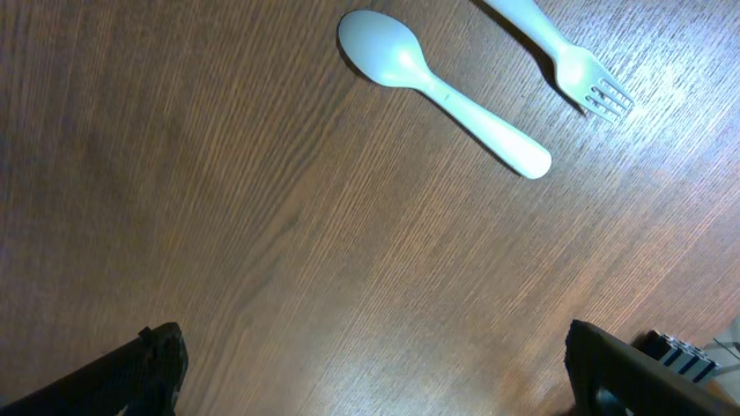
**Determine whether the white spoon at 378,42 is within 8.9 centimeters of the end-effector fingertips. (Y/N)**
N.

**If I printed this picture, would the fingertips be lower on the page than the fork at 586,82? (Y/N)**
Y.

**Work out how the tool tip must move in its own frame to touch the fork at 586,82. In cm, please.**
right 13.3; up 4.6; forward 16.7

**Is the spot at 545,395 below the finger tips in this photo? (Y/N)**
Y.

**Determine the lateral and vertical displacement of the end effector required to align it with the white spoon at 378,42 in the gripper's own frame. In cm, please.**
right 0.6; up 6.8

